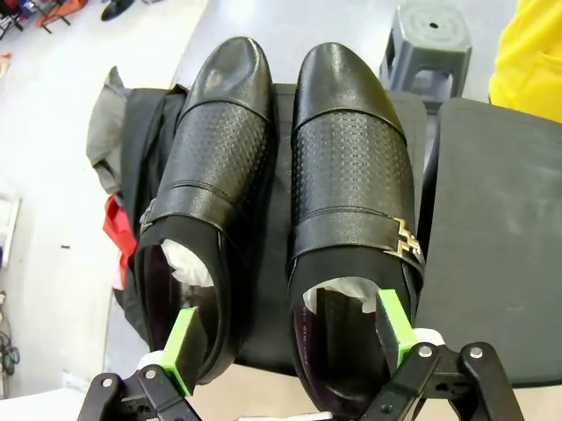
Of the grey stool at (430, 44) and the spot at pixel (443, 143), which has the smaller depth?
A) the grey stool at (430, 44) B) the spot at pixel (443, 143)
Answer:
B
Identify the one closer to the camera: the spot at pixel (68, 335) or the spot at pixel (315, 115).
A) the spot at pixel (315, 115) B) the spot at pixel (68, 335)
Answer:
A
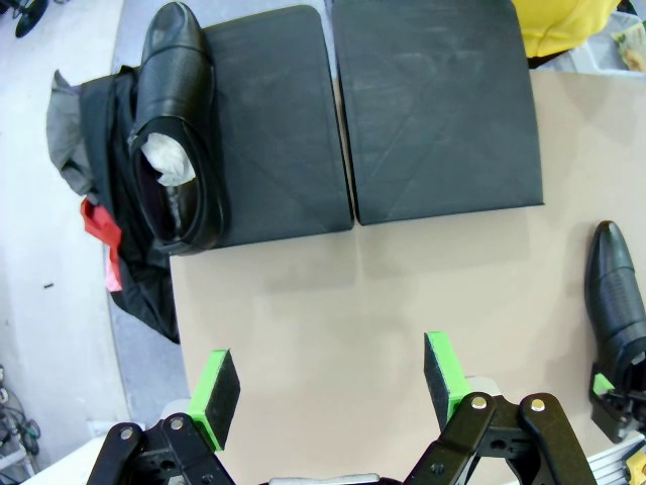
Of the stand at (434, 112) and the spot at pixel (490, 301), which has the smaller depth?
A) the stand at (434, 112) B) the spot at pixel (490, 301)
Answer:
A
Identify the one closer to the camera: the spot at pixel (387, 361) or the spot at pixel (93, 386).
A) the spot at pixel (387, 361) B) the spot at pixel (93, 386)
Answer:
A
